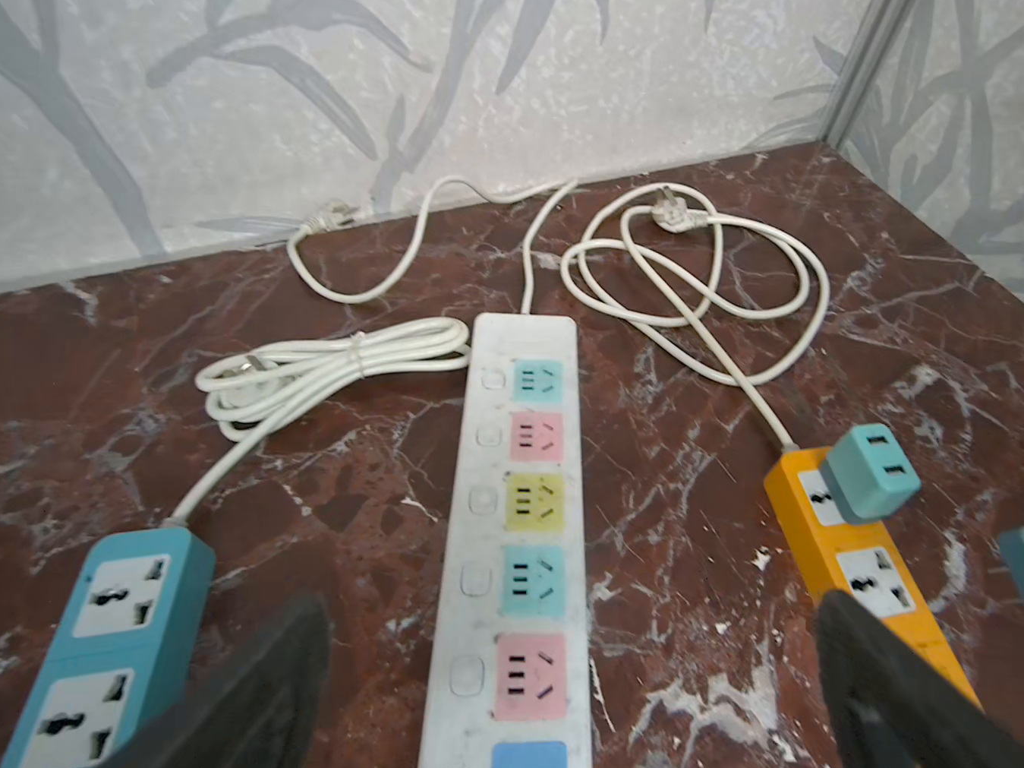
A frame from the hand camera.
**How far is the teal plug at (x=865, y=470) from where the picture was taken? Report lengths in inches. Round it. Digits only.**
12

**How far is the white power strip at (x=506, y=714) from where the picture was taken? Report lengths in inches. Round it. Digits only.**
10

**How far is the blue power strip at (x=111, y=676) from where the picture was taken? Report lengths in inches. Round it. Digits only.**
9

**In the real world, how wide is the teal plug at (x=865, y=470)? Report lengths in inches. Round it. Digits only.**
2

